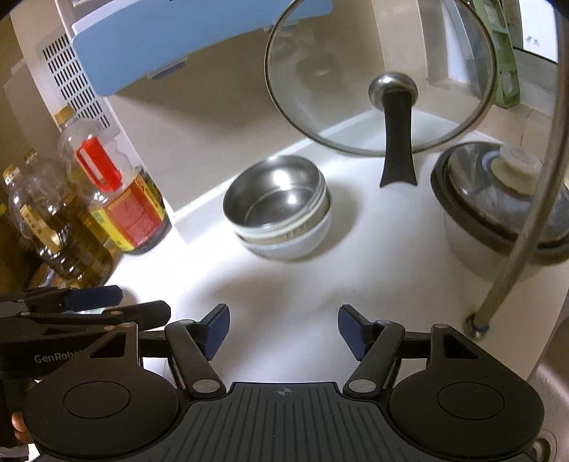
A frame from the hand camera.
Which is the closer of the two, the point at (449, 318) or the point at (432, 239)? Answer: point at (449, 318)
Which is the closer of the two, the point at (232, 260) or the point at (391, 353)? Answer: point at (391, 353)
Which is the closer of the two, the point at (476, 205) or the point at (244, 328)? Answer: point at (476, 205)
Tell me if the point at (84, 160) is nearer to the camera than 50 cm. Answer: Yes.
